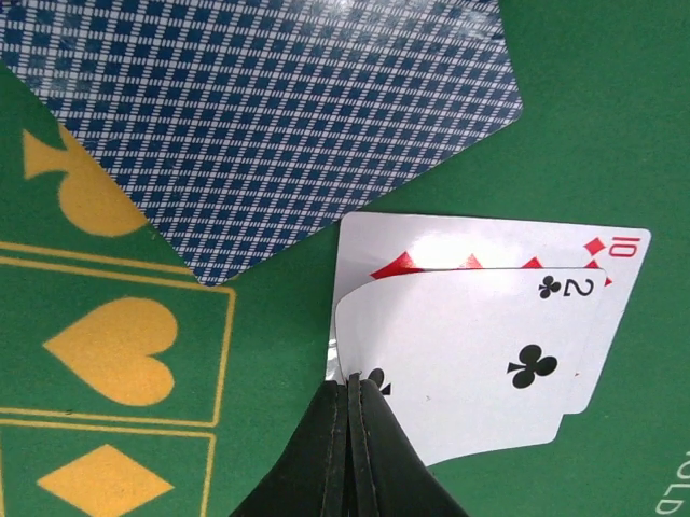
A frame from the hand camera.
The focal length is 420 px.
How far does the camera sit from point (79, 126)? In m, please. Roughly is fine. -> 0.08 m
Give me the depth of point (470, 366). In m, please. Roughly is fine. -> 0.12 m
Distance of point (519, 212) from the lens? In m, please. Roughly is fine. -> 0.10 m
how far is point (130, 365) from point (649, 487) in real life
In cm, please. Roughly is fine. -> 18 cm
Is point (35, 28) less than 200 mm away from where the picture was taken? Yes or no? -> yes
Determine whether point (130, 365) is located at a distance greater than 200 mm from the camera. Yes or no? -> no
